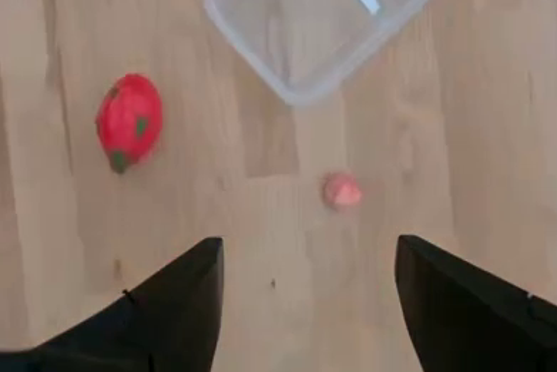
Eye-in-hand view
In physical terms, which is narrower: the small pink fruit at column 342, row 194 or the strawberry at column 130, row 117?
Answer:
the small pink fruit
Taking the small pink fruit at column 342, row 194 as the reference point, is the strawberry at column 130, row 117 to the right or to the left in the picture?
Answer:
left
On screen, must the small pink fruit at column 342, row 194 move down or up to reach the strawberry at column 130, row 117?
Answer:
up
